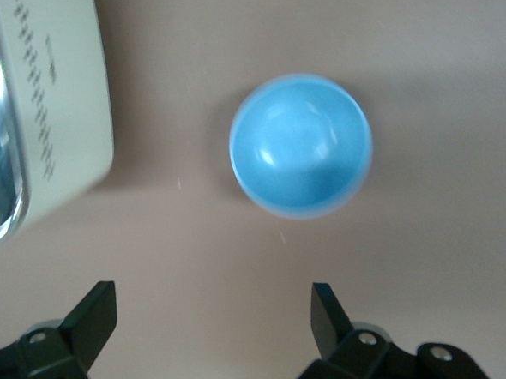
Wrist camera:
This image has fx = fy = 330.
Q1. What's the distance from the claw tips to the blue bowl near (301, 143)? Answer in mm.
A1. 230

